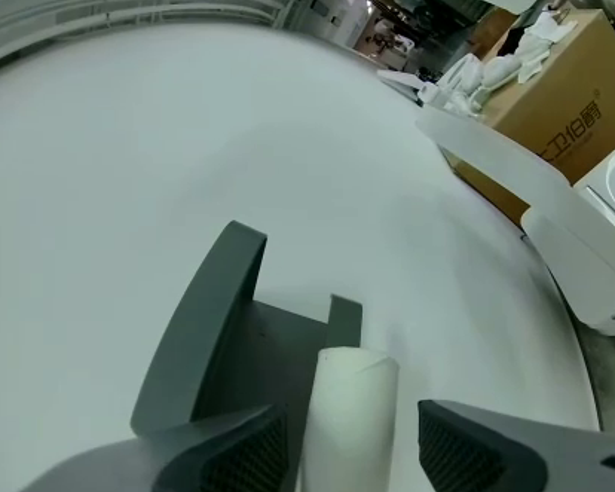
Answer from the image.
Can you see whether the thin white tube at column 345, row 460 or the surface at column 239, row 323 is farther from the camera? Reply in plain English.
Between the thin white tube at column 345, row 460 and the surface at column 239, row 323, the greater distance from the camera belongs to the surface at column 239, row 323.
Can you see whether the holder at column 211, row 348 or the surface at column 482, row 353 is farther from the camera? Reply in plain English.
Between the holder at column 211, row 348 and the surface at column 482, row 353, the greater distance from the camera belongs to the surface at column 482, row 353.
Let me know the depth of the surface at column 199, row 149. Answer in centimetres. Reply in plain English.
Measured from the camera, the surface at column 199, row 149 is 31.1 centimetres away.
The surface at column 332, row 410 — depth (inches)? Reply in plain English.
Relative to the camera, the surface at column 332, row 410 sits at a depth of 3.1 inches.
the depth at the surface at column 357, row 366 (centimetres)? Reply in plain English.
The z-distance from the camera to the surface at column 357, row 366 is 9.0 centimetres.
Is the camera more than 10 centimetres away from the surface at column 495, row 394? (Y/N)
Y
